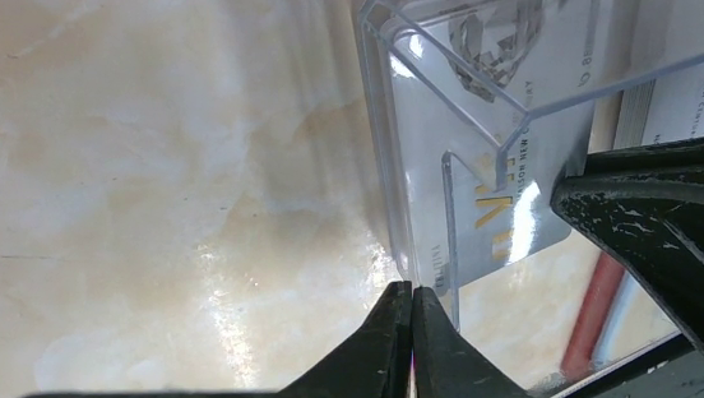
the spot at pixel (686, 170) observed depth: 12.6 centimeters
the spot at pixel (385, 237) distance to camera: 17.2 centimeters
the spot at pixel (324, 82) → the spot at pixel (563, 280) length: 14.5 centimeters
